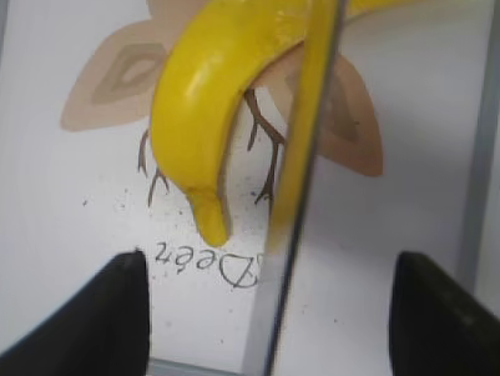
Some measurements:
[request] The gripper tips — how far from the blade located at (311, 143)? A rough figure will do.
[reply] 14 centimetres
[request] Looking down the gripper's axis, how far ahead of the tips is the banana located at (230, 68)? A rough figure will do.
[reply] 12 centimetres
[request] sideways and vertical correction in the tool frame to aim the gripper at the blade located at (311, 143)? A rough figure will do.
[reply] right 2 centimetres, down 2 centimetres
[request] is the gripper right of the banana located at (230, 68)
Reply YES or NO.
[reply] YES
